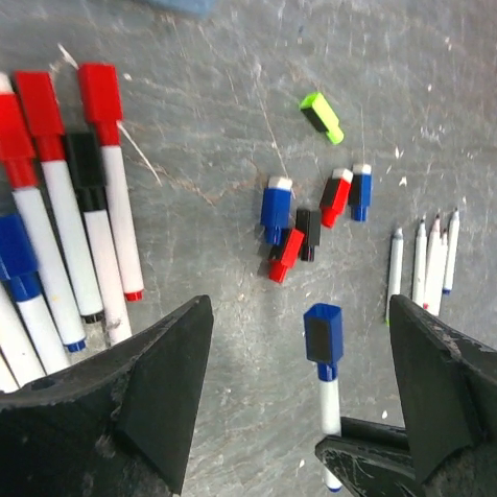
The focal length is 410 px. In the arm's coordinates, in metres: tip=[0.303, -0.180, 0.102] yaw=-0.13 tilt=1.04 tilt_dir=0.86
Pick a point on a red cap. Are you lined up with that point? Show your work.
Red cap: pixel (32, 84)
Going straight down, the gripper lands at: (182, 277)
Gap right in the picture ≈ -0.066 m
Gap up in the picture ≈ 0.082 m
Picture right, in the arm's axes = (cos(yaw), sin(yaw)) = (cos(-0.13), sin(-0.13)) = (0.992, -0.130)
Picture up, in the arm's axes = (-sin(yaw), cos(yaw)) = (0.130, 0.992)
Move = gap right × picture right + gap up × picture up = -0.066 × (0.992, -0.130) + 0.082 × (0.130, 0.992) = (-0.055, 0.090) m
Goal = tip + move = (0.303, -0.180) + (-0.055, 0.090) = (0.248, -0.090) m
Distance to move = √((-0.055)² + 0.090²) = 0.105 m
Lined up (within 0.02 m)? 0.105 ≥ 0.02, so no
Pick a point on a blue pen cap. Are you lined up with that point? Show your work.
Blue pen cap: pixel (4, 237)
Going straight down, the gripper lands at: (182, 277)
Gap right in the picture ≈ -0.078 m
Gap up in the picture ≈ 0.024 m
Picture right, in the arm's axes = (cos(yaw), sin(yaw)) = (cos(-0.13), sin(-0.13)) = (0.992, -0.130)
Picture up, in the arm's axes = (-sin(yaw), cos(yaw)) = (0.130, 0.992)
Move = gap right × picture right + gap up × picture up = -0.078 × (0.992, -0.130) + 0.024 × (0.130, 0.992) = (-0.074, 0.034) m
Goal = tip + move = (0.303, -0.180) + (-0.074, 0.034) = (0.229, -0.146) m
Distance to move = √((-0.074)² + 0.034²) = 0.081 m
Lined up (within 0.02 m)? 0.081 ≥ 0.02, so no
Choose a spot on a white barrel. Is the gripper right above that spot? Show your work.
White barrel: pixel (55, 171)
Going straight down, the gripper lands at: (182, 277)
Gap right in the picture ≈ -0.059 m
Gap up in the picture ≈ 0.051 m
Picture right, in the arm's axes = (cos(yaw), sin(yaw)) = (cos(-0.13), sin(-0.13)) = (0.992, -0.130)
Picture up, in the arm's axes = (-sin(yaw), cos(yaw)) = (0.130, 0.992)
Move = gap right × picture right + gap up × picture up = -0.059 × (0.992, -0.130) + 0.051 × (0.130, 0.992) = (-0.052, 0.058) m
Goal = tip + move = (0.303, -0.180) + (-0.052, 0.058) = (0.251, -0.122) m
Distance to move = √((-0.052)² + 0.058²) = 0.078 m
Lined up (within 0.02 m)? 0.078 ≥ 0.02, so no
